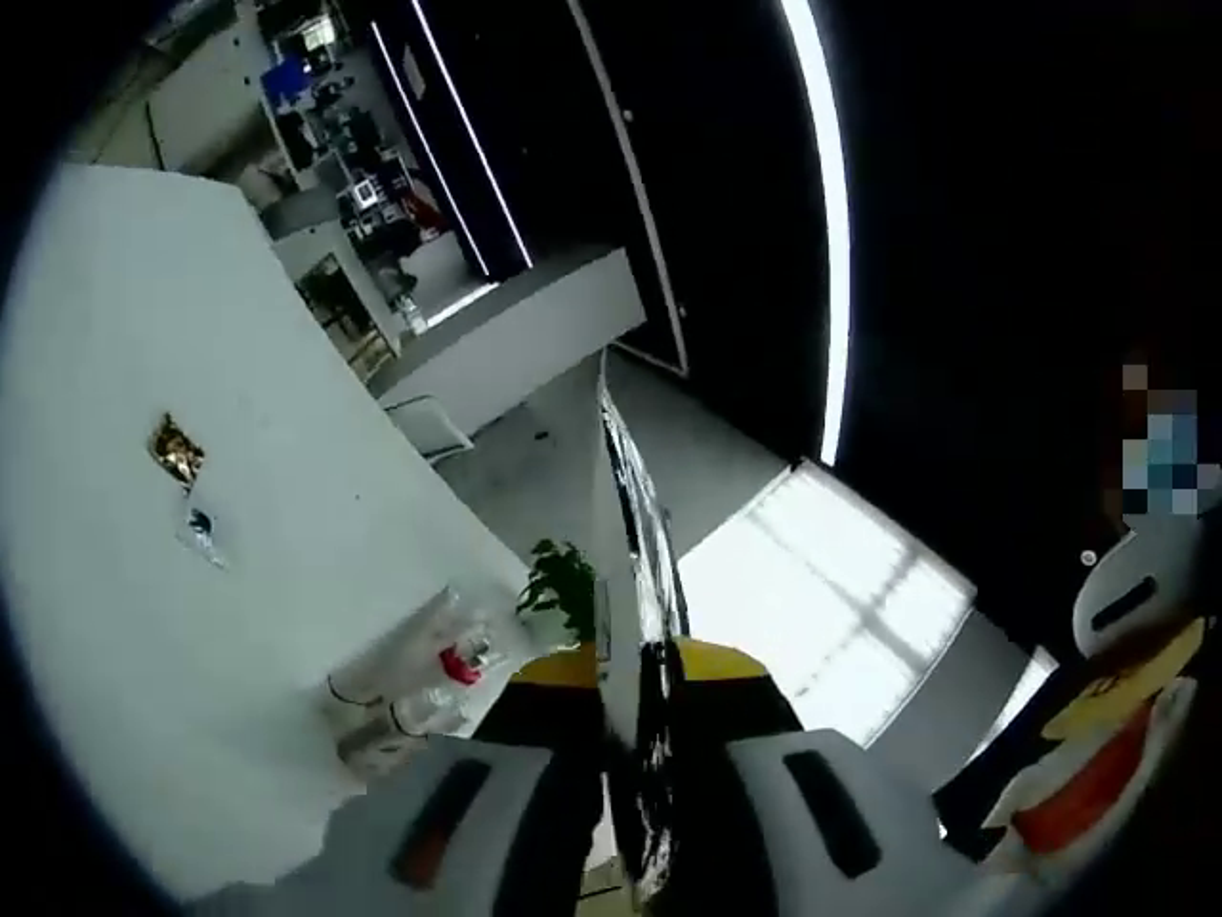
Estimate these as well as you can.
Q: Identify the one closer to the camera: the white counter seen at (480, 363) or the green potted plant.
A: The green potted plant
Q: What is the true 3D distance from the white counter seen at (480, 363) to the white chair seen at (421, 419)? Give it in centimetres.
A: 174.5cm
